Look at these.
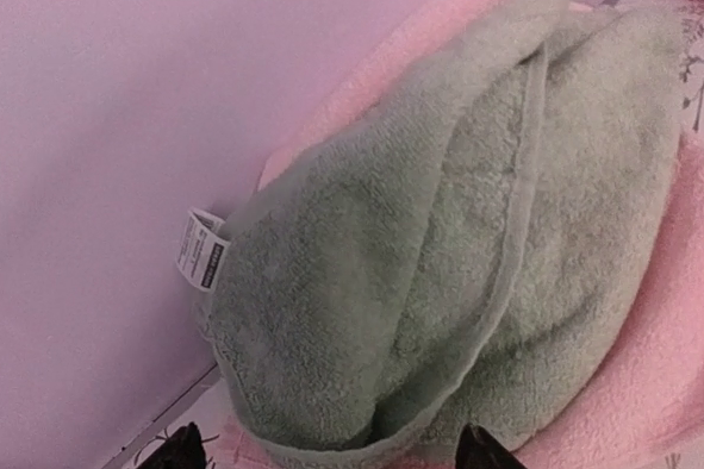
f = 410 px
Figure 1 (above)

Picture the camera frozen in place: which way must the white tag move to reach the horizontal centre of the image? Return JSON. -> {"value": "right"}
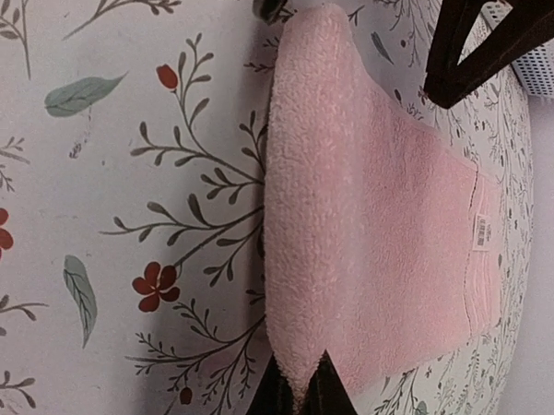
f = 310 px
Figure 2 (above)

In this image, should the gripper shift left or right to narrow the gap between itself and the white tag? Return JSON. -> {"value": "right"}
